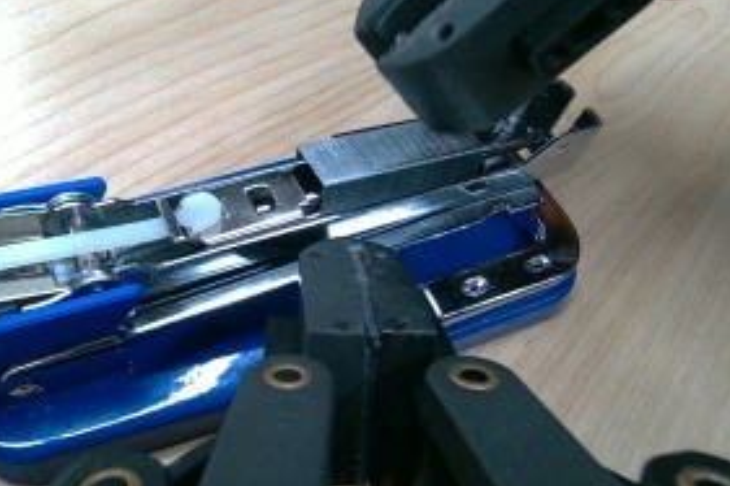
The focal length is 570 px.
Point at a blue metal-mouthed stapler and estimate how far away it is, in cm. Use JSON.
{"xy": [79, 300], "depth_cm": 8.4}
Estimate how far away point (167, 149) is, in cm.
14.8
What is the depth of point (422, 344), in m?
0.06
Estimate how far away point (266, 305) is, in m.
0.10
